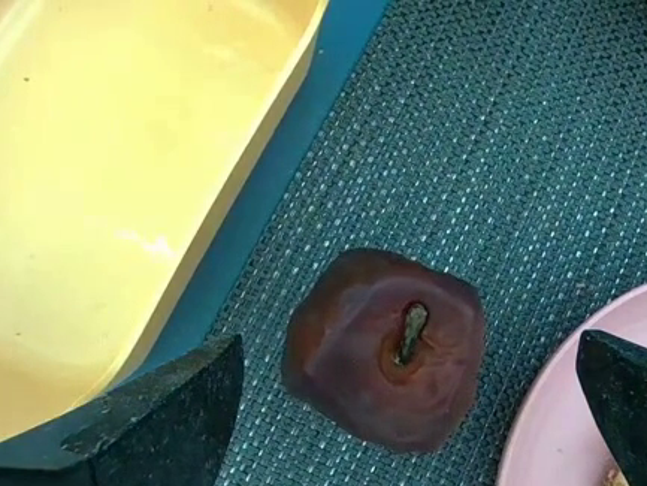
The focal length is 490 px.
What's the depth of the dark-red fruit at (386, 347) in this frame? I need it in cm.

13.3 cm

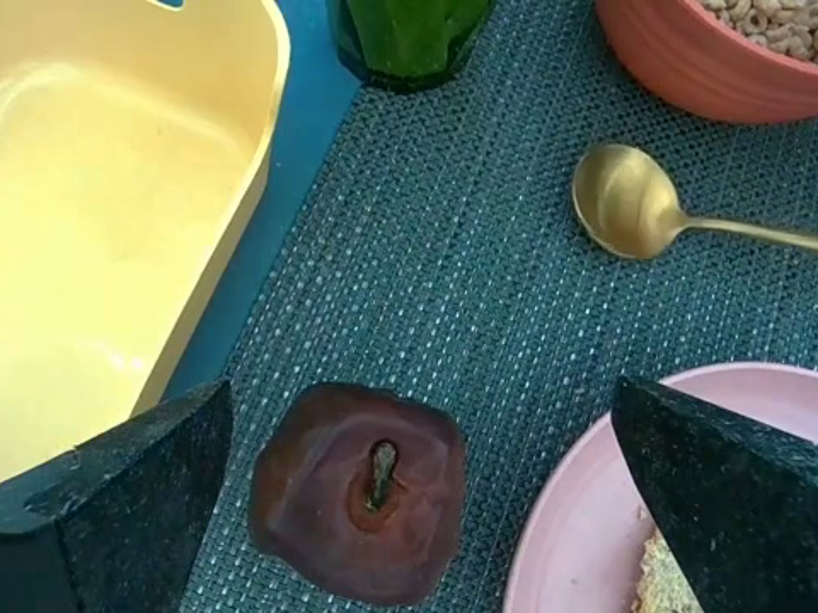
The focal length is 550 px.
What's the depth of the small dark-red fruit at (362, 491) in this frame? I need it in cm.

14.0 cm

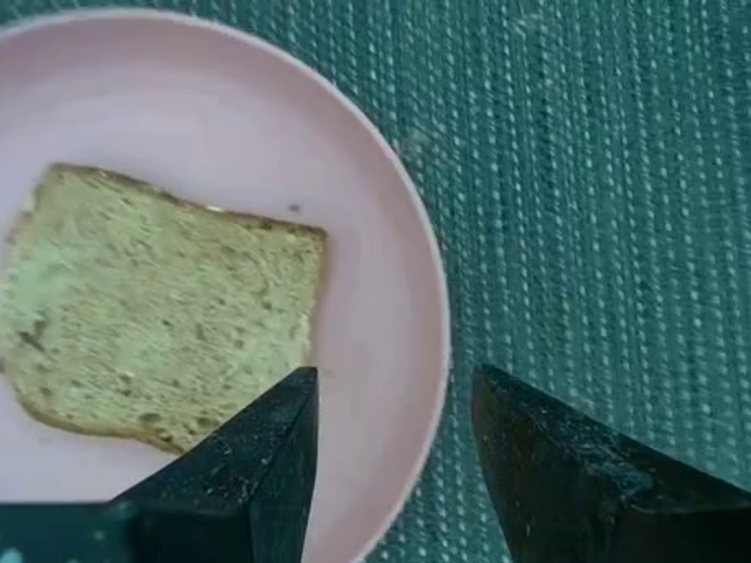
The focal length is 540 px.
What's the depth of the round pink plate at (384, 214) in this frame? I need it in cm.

18.2 cm

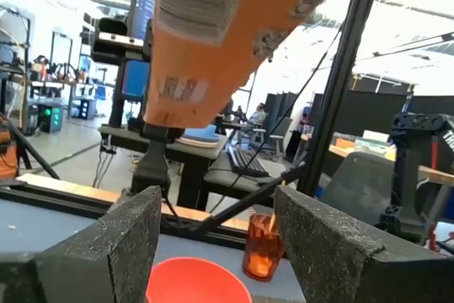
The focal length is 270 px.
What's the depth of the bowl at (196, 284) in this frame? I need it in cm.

44.2 cm

